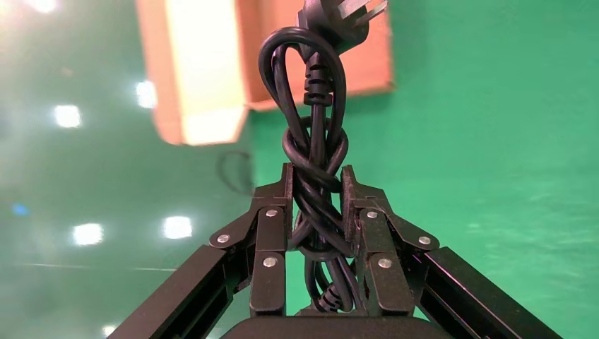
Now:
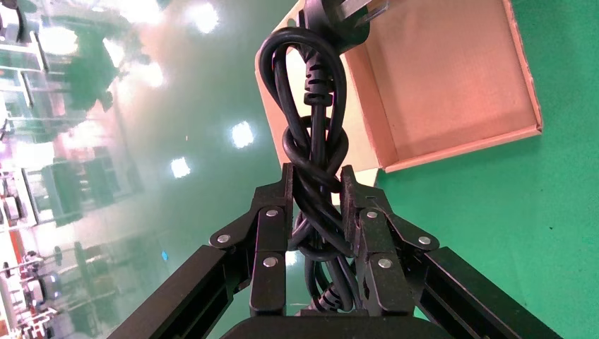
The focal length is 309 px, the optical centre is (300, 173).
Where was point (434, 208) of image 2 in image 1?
hidden
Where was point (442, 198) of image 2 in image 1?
hidden
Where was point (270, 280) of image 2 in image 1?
on the gripper
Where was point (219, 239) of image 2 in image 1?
on the gripper
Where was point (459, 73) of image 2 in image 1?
hidden
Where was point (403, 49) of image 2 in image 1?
out of view
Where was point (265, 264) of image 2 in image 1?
on the gripper
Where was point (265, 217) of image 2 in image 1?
on the gripper
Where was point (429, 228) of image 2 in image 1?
hidden
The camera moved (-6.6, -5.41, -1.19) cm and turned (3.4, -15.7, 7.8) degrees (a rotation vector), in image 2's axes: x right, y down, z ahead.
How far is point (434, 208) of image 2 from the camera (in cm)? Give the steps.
Match in image 1: hidden, so can't triangulate
Depth ≈ 43.2 cm
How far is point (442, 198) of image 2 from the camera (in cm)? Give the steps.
Match in image 1: hidden, so can't triangulate
Depth ≈ 42.3 cm
